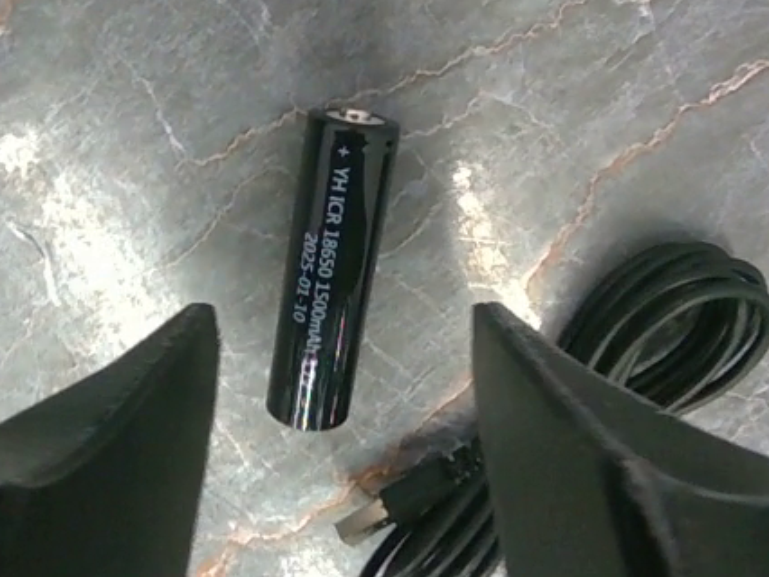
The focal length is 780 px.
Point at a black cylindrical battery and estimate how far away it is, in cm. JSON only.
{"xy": [352, 137], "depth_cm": 14.3}
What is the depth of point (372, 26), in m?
0.153
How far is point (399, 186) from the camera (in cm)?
16.4
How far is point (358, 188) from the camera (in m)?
0.145
